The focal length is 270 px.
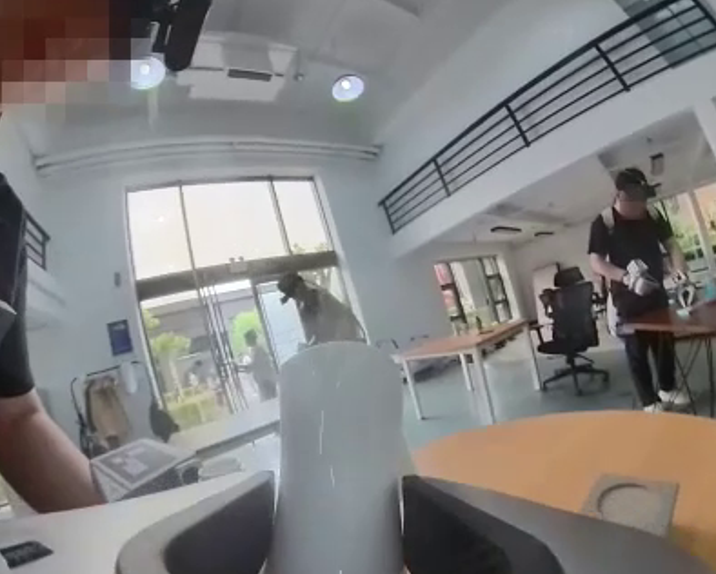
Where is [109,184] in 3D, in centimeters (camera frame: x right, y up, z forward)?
(-452.7, 212.8, 397.5)

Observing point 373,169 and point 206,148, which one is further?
point 373,169

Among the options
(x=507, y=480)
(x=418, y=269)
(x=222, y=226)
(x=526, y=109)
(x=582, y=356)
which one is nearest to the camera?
(x=507, y=480)

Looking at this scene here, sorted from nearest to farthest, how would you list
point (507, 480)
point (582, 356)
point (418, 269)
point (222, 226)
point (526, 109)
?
point (507, 480) < point (582, 356) < point (526, 109) < point (222, 226) < point (418, 269)

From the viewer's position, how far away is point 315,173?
6.43 meters

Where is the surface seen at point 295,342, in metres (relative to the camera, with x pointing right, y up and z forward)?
(-1.279, -1.113, 5.398)

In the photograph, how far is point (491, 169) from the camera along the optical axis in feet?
15.24

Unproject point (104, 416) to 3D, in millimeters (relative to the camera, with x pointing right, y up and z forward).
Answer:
(-3671, -1726, 2736)

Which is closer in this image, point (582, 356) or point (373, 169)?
point (582, 356)

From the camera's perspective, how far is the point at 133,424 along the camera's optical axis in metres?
3.09

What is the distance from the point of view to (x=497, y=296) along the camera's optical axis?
8505 mm

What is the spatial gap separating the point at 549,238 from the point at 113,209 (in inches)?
433.27

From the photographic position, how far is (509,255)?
29.183 ft

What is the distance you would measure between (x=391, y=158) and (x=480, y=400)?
5.70 meters

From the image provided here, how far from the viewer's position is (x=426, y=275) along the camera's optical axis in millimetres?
7226

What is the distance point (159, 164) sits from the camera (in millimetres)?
4586

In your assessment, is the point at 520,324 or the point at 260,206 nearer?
the point at 520,324

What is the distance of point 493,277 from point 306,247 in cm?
614.4

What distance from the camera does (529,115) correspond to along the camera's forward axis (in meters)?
3.81

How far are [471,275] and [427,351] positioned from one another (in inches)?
235.68

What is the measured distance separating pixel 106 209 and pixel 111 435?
12.657 ft

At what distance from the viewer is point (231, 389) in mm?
4449

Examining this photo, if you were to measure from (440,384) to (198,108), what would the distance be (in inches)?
280.86
